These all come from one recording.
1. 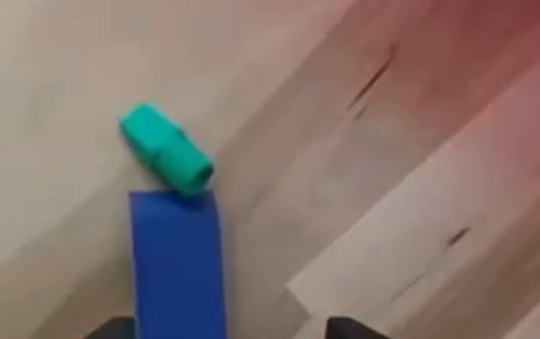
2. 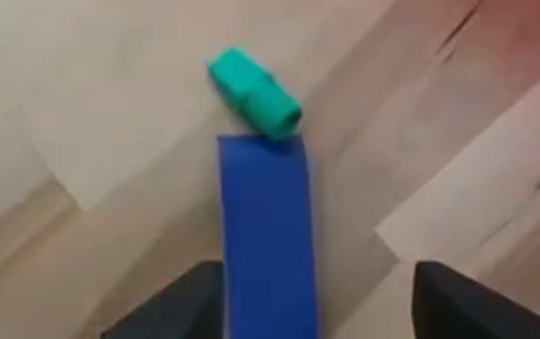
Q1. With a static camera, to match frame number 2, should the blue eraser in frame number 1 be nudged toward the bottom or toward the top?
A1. Toward the top

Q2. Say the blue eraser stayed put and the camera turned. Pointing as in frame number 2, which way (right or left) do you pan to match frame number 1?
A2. Right

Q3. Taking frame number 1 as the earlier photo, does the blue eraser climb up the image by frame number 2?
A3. Yes

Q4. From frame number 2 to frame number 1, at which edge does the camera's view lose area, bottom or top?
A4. Bottom

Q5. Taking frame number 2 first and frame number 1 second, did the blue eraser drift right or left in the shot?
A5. Left

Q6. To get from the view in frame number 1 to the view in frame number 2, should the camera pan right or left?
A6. Left

